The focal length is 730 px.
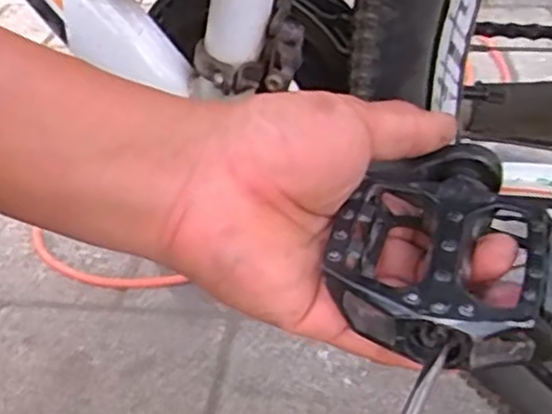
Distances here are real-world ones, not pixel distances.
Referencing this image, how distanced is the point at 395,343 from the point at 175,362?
17.89 inches

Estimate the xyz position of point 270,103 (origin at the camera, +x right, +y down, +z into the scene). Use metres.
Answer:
(-0.002, -0.042, 0.297)

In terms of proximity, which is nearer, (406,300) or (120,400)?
(406,300)

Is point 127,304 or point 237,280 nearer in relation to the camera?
point 237,280

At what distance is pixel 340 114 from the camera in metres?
0.300

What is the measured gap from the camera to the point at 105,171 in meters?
0.278

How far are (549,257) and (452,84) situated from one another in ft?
0.465

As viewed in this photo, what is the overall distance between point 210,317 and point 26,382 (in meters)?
0.184

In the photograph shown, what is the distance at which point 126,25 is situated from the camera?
1.458ft

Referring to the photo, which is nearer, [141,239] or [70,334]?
[141,239]

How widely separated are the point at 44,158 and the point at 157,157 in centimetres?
4.2

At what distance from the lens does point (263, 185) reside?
286 mm

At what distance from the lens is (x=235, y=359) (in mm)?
697

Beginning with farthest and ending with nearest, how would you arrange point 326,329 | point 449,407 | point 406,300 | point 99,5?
point 449,407, point 99,5, point 326,329, point 406,300

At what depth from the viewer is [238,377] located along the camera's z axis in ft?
2.220

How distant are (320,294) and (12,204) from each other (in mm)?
128

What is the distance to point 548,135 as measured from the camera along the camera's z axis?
0.450m

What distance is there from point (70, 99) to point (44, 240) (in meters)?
0.601

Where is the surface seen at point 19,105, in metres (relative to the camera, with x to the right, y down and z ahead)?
(-0.097, -0.039, 0.280)

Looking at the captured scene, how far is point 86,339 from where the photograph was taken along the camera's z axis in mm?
728

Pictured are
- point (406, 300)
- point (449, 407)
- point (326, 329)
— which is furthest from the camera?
point (449, 407)

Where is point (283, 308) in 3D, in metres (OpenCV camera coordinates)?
(0.003, 0.039, 0.284)

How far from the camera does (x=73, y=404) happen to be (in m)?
0.657
